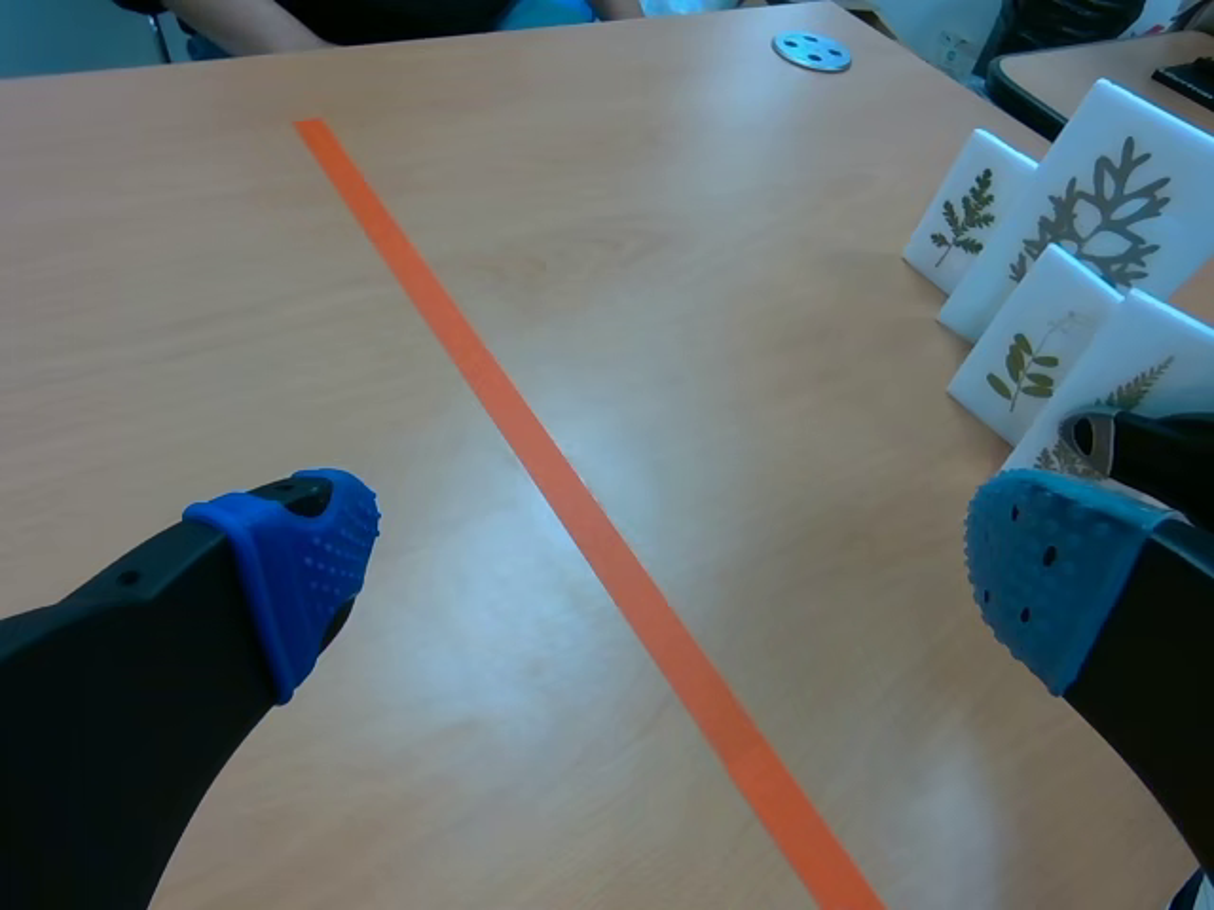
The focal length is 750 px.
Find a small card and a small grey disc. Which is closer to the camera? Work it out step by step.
Small card: at (1021, 359), depth ~ 38.7 cm
Small grey disc: at (816, 52), depth ~ 67.0 cm
Compare the depths: 38.7 < 67.0
Closer to the camera: small card
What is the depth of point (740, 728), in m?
0.283
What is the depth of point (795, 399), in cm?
39.7
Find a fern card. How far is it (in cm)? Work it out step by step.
Location: (1120, 194)
Edge pixels: (1025, 194), (1171, 294)
Apparent size = sqrt((1171 - 1025)**2 + (294 - 194)**2) = 177 px
Real size ~ 8.8 cm
Depth = focal length * real size / apparent size = 750 * 8.8 / 177 = 37.3 cm
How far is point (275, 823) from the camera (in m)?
0.240
